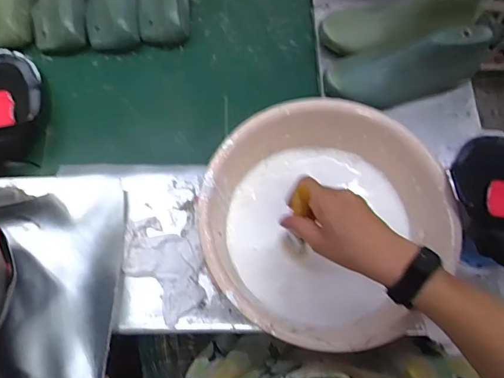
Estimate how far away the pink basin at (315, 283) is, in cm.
58.3
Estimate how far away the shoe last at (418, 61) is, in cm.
68.4
